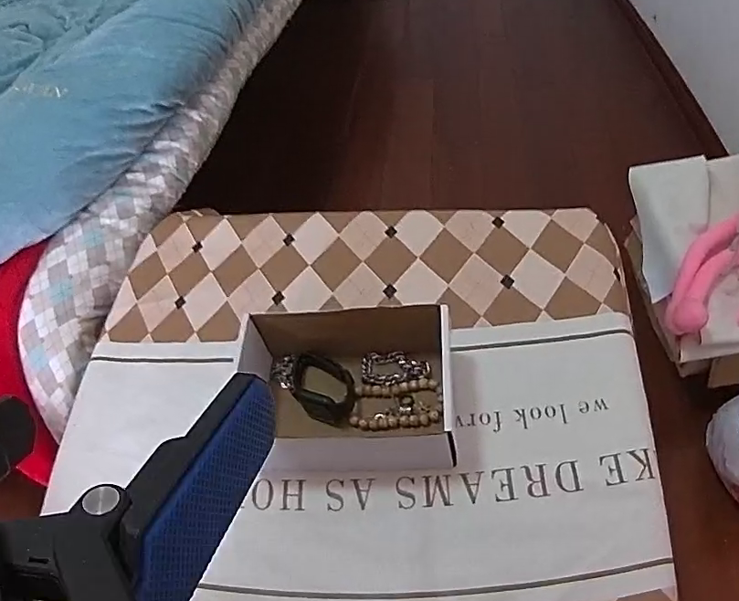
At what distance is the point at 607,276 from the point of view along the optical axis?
0.542 m

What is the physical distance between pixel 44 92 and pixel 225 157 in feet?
2.965

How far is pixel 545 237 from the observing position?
0.588 meters

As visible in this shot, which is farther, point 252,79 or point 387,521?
point 252,79

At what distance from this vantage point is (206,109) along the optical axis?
2.956 ft

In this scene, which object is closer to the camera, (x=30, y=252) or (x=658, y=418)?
(x=30, y=252)

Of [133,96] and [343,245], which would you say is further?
[133,96]

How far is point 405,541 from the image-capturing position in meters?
0.424

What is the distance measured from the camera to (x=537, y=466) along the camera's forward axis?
1.442 ft

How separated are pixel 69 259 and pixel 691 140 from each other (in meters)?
1.473

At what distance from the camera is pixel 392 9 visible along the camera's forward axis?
202.9 centimetres

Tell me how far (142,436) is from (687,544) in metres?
0.780

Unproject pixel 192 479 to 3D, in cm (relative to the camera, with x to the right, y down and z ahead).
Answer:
(-3.1, 3.0, 8.9)

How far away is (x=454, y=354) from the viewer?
0.522 m

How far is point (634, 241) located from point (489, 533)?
2.475 feet

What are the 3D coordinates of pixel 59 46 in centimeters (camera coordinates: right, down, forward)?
(-68.8, -48.4, 97.6)

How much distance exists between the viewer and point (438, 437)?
1.331 feet

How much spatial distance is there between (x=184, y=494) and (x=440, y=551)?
0.375 meters

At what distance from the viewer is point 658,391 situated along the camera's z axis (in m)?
0.906

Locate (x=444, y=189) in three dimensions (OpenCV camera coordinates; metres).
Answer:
(0.178, -0.267, 1.332)

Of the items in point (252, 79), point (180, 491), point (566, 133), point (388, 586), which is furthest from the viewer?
point (252, 79)

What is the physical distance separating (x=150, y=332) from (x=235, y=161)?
1032 mm

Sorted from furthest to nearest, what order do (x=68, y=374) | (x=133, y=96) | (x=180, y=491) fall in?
(x=133, y=96) > (x=68, y=374) > (x=180, y=491)
